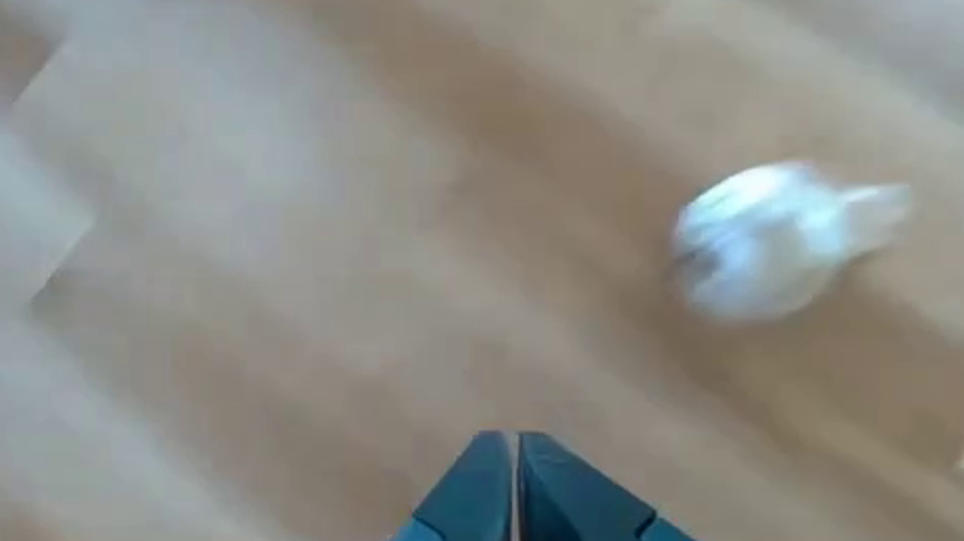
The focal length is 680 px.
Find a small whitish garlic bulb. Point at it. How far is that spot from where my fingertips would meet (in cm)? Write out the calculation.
Where the fingertips would meet: at (524, 460), depth ≈ 10.9 cm
Small whitish garlic bulb: at (775, 227), depth ≈ 16.6 cm
Forward = object depth - fingertip depth = 16.6 - 10.9 = 5.7 cm
Right of the fingertips ≈ 6.8 cm
Down from the fingertips ≈ -4.7 cm
Distance = √(forward² + right² + down²) = √(5.7² + 6.8² + (-4.7)²) = 10.0 cm
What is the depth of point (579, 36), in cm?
21.8
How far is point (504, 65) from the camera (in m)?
0.219
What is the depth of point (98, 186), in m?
0.223
